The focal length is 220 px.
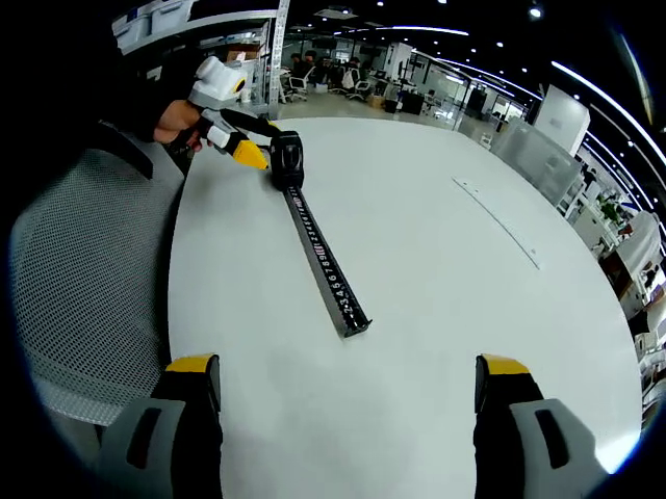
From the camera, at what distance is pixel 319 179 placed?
1.222ft

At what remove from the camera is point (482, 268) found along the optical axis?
28.9 cm

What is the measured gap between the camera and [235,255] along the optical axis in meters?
0.245

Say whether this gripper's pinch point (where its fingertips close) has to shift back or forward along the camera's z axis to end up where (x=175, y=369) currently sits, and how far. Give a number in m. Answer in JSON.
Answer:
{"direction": "back", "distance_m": 0.064}

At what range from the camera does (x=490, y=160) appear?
71.3cm

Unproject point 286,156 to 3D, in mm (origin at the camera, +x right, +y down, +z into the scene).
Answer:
(-81, -148, 299)

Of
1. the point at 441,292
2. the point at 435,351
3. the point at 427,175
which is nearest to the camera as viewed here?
the point at 435,351

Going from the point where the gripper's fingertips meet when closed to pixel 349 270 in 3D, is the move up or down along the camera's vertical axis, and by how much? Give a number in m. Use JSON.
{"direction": "up", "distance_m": 0.045}

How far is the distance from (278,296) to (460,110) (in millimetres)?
6512

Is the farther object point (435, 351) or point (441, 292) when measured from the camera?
point (441, 292)

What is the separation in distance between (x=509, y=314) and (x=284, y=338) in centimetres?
29.7

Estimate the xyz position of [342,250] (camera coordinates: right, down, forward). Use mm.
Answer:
(2, -7, 273)

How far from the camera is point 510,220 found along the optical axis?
0.406 metres

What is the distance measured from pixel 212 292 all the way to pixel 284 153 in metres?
0.219

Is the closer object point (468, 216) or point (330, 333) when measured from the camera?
point (330, 333)

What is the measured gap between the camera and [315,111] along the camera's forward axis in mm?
3079

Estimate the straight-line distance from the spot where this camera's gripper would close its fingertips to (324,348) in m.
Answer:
0.074

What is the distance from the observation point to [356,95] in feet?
13.108

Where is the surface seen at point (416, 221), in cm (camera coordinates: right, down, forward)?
(11.9, -5.4, 33.2)

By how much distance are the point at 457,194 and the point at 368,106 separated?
14.927ft

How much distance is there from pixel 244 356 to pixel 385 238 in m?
0.225

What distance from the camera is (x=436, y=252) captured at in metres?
0.295

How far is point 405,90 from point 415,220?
5.096m

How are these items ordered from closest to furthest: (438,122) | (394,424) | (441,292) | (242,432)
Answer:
(242,432) → (394,424) → (441,292) → (438,122)

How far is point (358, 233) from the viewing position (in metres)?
0.296

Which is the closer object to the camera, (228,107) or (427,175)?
(228,107)

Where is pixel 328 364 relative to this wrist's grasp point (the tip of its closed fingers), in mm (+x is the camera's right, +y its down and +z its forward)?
(-16, 36, 57)
